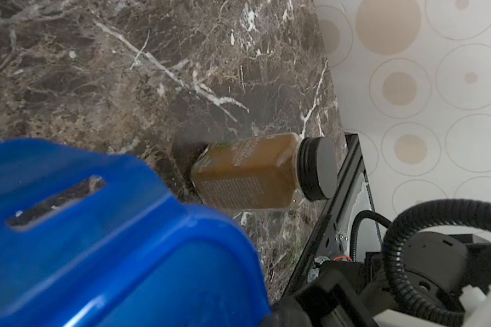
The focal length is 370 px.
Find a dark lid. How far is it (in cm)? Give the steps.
Position in the image: (318, 169)
Edges: (314, 138), (318, 199)
Size in the image = √((318 - 314)² + (199 - 138)²) = 61 px
Real size ≈ 3.9 cm
Distance from the camera = focal length · real size / size in the image = 370 · 3.9 / 61 = 23.7 cm
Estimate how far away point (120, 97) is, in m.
0.240
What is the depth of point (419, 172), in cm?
69.6
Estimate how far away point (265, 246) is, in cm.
38.0
